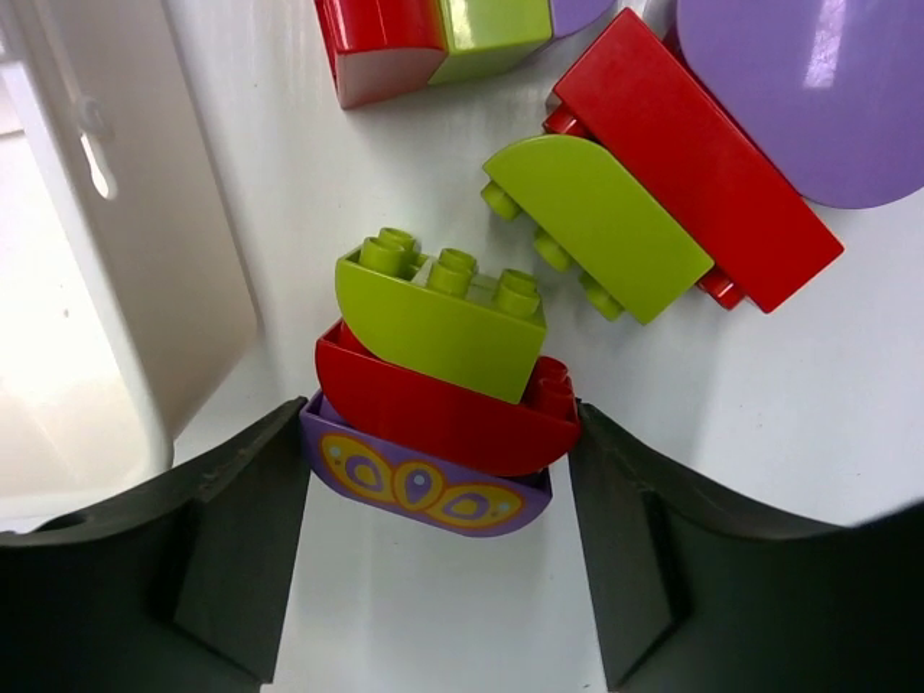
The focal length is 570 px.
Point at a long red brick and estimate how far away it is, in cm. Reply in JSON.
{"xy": [703, 160], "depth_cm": 10.5}
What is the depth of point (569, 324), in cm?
15.0
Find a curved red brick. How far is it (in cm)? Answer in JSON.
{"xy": [433, 413], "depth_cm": 12.6}
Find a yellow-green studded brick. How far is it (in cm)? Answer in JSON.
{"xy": [439, 314], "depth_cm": 11.8}
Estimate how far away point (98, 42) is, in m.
0.107
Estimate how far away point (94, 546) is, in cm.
5.9
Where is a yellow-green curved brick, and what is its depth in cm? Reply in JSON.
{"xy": [607, 225], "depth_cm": 11.1}
